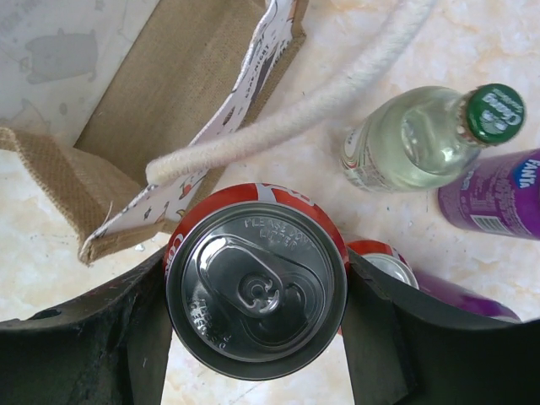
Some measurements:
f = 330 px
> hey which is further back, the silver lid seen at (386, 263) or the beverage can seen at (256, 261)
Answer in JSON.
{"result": "silver lid"}
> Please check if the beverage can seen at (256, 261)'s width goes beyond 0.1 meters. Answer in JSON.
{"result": false}
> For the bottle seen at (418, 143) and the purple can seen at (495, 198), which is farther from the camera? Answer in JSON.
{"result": "purple can"}
